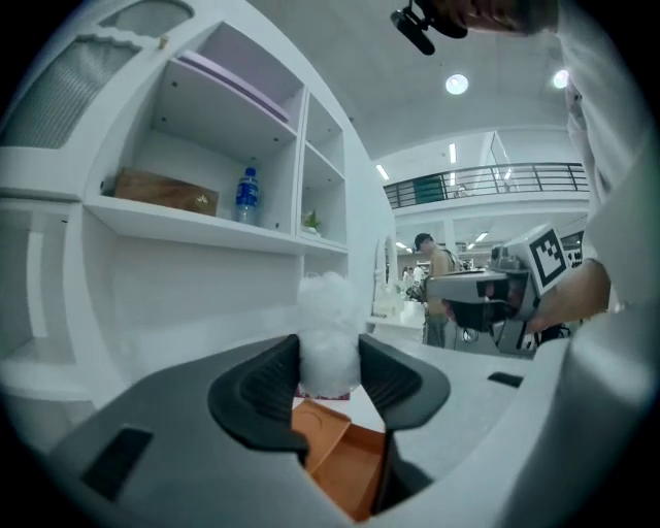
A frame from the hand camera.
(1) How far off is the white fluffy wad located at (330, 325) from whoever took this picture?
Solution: about 9.0 cm
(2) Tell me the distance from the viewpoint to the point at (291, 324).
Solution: about 67.6 cm
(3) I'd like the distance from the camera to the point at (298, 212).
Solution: about 39.3 cm
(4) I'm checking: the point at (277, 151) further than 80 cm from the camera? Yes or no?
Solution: no
